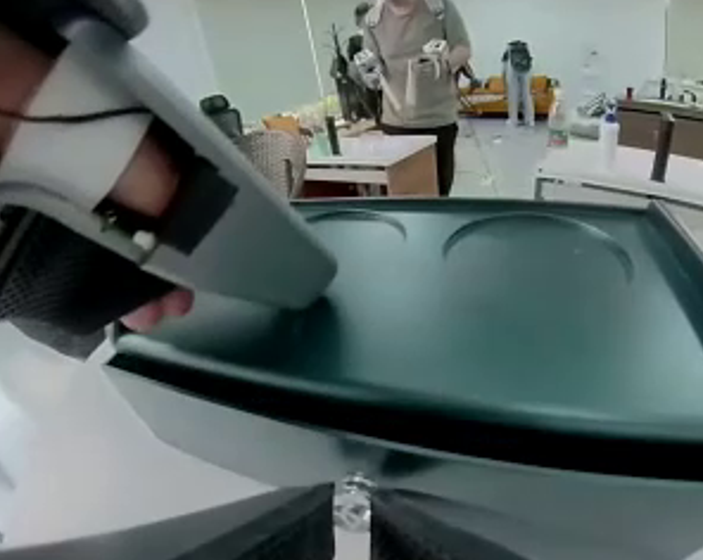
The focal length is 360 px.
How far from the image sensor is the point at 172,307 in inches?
4.89

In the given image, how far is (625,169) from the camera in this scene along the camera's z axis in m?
0.888

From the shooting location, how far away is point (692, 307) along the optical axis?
0.314ft

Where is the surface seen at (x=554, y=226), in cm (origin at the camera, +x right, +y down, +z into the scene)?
(9.9, -2.8, 16.0)

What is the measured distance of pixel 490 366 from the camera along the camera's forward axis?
95 mm

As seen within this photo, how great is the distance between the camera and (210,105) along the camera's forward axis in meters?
3.511

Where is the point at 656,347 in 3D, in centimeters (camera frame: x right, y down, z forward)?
(9.2, 1.9, 8.6)

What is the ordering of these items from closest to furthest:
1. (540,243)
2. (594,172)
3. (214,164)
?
(214,164) < (540,243) < (594,172)

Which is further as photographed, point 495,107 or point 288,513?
point 495,107

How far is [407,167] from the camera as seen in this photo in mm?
1462

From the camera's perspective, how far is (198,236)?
0.244ft

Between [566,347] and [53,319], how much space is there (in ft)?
0.495

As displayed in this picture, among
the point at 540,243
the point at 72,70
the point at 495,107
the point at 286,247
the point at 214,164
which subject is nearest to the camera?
the point at 72,70

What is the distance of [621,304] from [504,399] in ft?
0.203

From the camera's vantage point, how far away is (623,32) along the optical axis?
372.7cm

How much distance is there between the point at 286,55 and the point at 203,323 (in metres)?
4.969

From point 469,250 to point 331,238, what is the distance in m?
0.070

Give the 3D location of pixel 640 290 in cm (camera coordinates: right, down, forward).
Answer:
(10.6, 0.2, 10.9)

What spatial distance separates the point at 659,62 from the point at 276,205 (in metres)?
6.335

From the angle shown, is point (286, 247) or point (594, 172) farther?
point (594, 172)

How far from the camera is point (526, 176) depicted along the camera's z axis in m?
3.098

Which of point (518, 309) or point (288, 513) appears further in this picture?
point (518, 309)

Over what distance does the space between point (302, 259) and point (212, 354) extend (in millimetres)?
51
